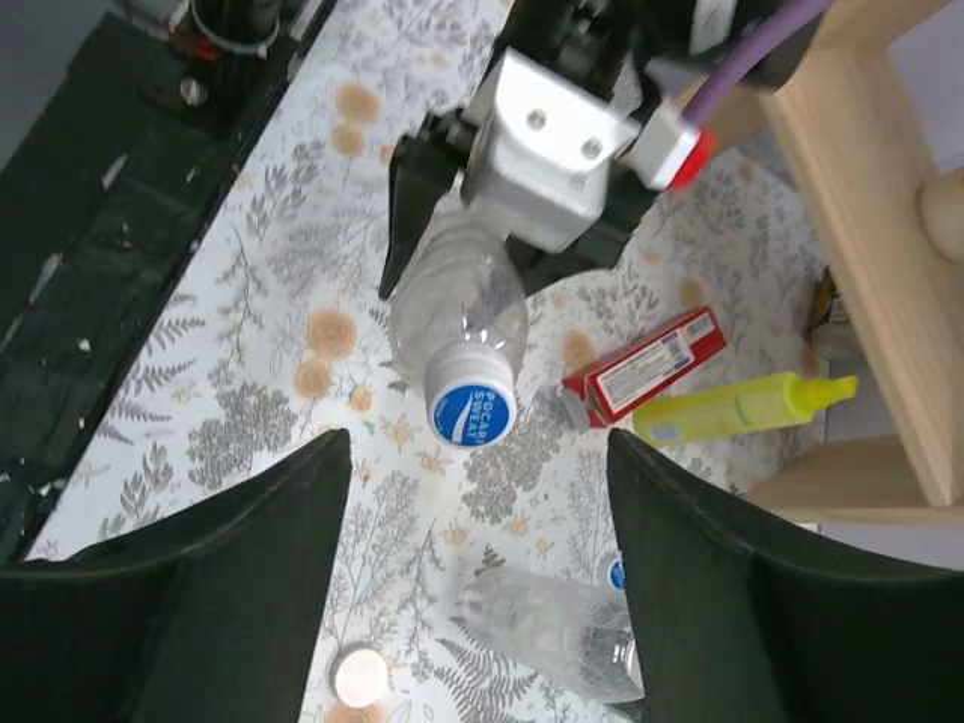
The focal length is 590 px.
Would 'it's to the left of the yellow squeeze bottle near (x=777, y=399)' be a correct hint for locating the wide white cap near (x=470, y=380) in this photo?
Answer:
Yes
In a depth map where nearer surfaces are rendered brighter, which of the wide white cap near (x=470, y=380) or the yellow squeeze bottle near (x=777, y=399) would appear brighter?
Answer:
The wide white cap
If someone pokes the right side of the wide white cap near (x=470, y=380) from the camera's perspective, does it slide closer or farther with respect to the yellow squeeze bottle near (x=777, y=399)?
Answer:
Farther
